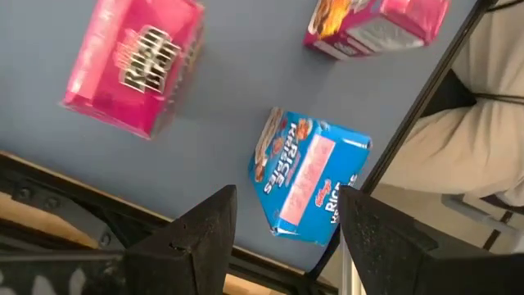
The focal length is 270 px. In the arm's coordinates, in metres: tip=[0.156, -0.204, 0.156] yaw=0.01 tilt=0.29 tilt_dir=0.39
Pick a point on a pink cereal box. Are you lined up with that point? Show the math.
Pink cereal box: pixel (357, 28)
Going straight down, the gripper lands at: (230, 130)
Offset right in the picture ≈ 0.075 m
Offset up in the picture ≈ 0.081 m
Picture right, in the arm's axes = (cos(yaw), sin(yaw)) = (cos(0.01), sin(0.01)) = (1.000, 0.010)
Picture up, in the arm's axes = (-sin(yaw), cos(yaw)) = (-0.010, 1.000)
Move = offset right × picture right + offset up × picture up = 0.075 × (1.000, 0.010) + 0.081 × (-0.010, 1.000) = (0.074, 0.082) m
New position = tip + move = (0.156, -0.204) + (0.074, 0.082) = (0.230, -0.122) m
Distance to move = √(0.074² + 0.082²) = 0.110 m
Lined up (within 0.02 m)? 0.110 ≥ 0.02, so no
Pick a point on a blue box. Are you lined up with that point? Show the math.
Blue box: pixel (309, 156)
Going straight down, the gripper lands at: (230, 130)
Offset right in the picture ≈ 0.028 m
Offset up in the picture ≈ 0.004 m
Picture right, in the arm's axes = (cos(yaw), sin(yaw)) = (cos(0.01), sin(0.01)) = (1.000, 0.010)
Picture up, in the arm's axes = (-sin(yaw), cos(yaw)) = (-0.010, 1.000)
Move = offset right × picture right + offset up × picture up = 0.028 × (1.000, 0.010) + 0.004 × (-0.010, 1.000) = (0.028, 0.004) m
New position = tip + move = (0.156, -0.204) + (0.028, 0.004) = (0.184, -0.200) m
Distance to move = √(0.028² + 0.004²) = 0.028 m
Lined up (within 0.02 m)? 0.028 ≥ 0.02, so no
